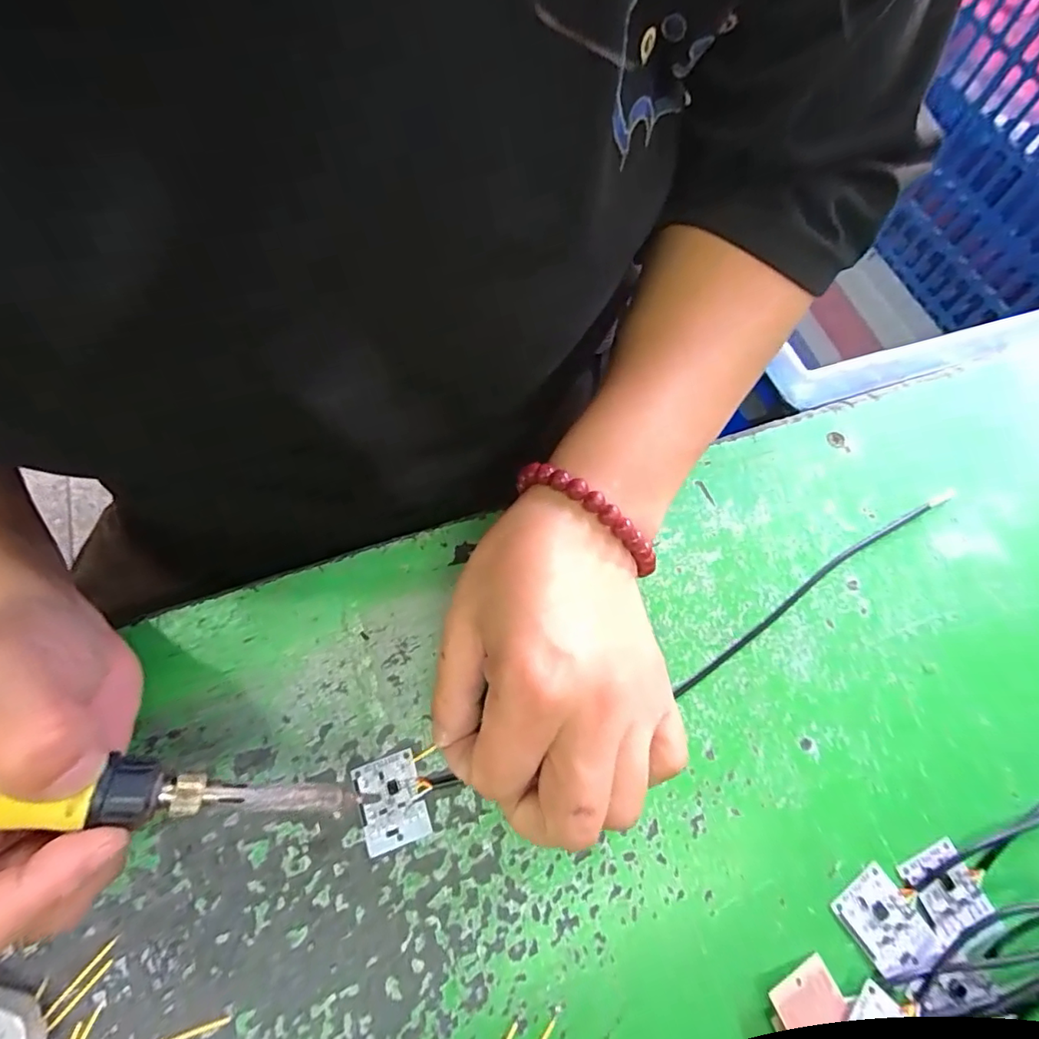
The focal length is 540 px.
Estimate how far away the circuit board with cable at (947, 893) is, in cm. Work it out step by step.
Edges: (923, 849), (971, 926)
Physical size: about 3.4 cm
Apparent size = sqrt((971 - 923)^2 + (926 - 849)^2) = 91 px
Distance = focal length * physical size / apparent size = 540 * 3.4 / 91 = 20.2 cm
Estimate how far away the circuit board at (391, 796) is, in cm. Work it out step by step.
Edges: (377, 759), (401, 848)
Physical size: about 3.6 cm
Apparent size = sqrt((401 - 377)^2 + (848 - 759)^2) = 92 px
Distance = focal length * physical size / apparent size = 540 * 3.6 / 92 = 21.1 cm
